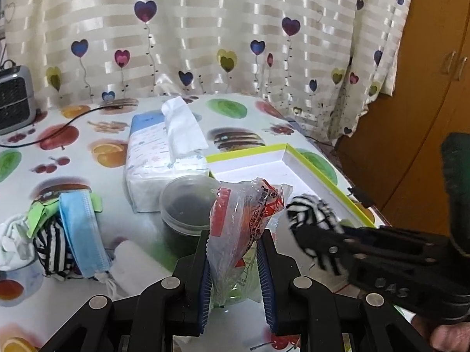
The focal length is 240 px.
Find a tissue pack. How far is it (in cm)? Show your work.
Pixel: (166, 141)
Edge pixels: (124, 172), (204, 137)
Span in pixels = √((204 - 124)² + (172 - 137)²) = 87 px
Physical span ≈ 9.5 cm
Depth = focal length × physical span / span in pixels = 240 × 9.5 / 87 = 26.2 cm
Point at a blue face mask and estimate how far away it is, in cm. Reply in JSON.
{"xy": [77, 215], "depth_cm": 18.9}
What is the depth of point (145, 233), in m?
0.246
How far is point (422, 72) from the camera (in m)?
0.651
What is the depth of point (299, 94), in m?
0.846
